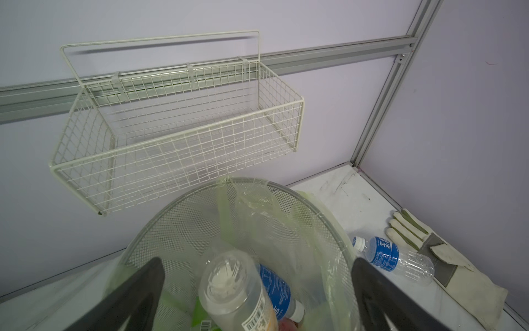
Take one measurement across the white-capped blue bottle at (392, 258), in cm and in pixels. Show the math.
Actual size ≈ 5.7 cm
Opposite edges: (387, 270), (397, 247)
Size in pixels = sqrt((397 - 387)^2 + (270 - 247)^2) = 25 px
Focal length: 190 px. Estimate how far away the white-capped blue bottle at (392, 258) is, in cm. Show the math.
Distance = focal length * actual size / size in pixels = 190 * 5.7 / 25 = 43.3 cm
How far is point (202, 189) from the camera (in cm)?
27.7
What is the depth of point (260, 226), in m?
0.321
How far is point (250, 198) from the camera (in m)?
0.295
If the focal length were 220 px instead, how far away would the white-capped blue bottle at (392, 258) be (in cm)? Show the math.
Distance = focal length * actual size / size in pixels = 220 * 5.7 / 25 = 50.2 cm
